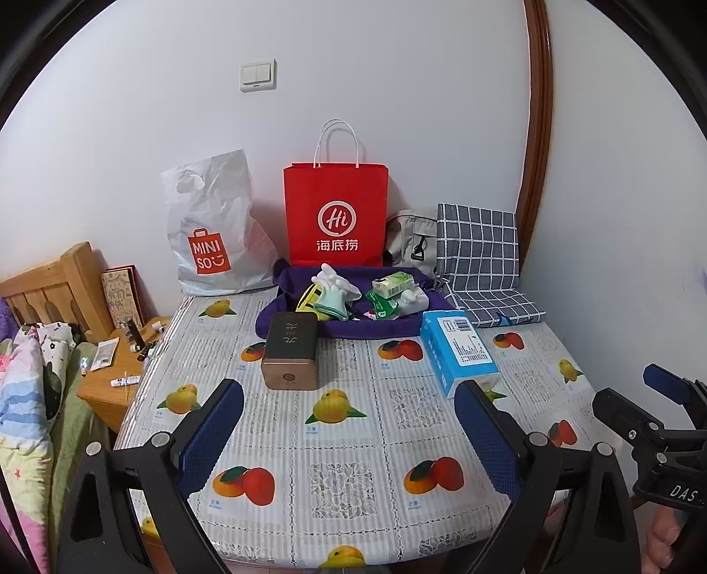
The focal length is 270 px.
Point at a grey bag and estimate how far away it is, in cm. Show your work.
Pixel: (411, 240)
Endpoints: (409, 267), (415, 211)
Span in the image = √((415 - 409)² + (267 - 211)²) = 56 px
Actual span ≈ 14.0 cm
Distance from the camera = focal length × actual span / span in the image = 270 × 14.0 / 56 = 67.5 cm
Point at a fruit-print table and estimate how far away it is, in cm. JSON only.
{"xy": [345, 424], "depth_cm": 36.1}
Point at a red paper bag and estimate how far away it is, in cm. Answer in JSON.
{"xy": [338, 216], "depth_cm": 58.5}
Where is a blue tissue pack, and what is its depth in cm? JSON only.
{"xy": [458, 351], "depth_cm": 40.5}
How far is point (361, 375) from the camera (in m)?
0.439
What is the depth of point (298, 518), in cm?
24.6
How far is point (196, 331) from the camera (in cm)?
49.8
